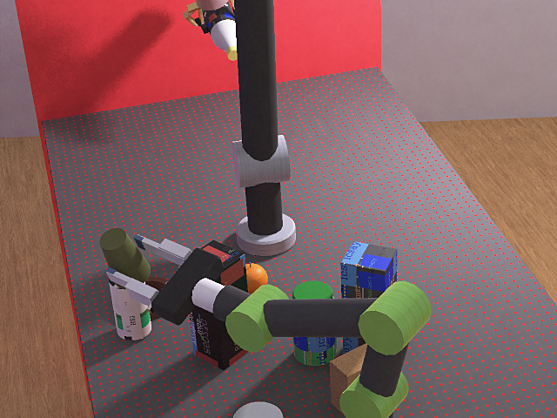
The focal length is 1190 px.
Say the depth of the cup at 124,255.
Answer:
approximately 1.92 m
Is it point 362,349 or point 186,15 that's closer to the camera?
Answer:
point 362,349
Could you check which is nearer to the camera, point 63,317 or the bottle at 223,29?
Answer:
the bottle at 223,29
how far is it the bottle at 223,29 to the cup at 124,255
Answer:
approximately 0.83 m
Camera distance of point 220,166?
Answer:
approximately 2.63 m
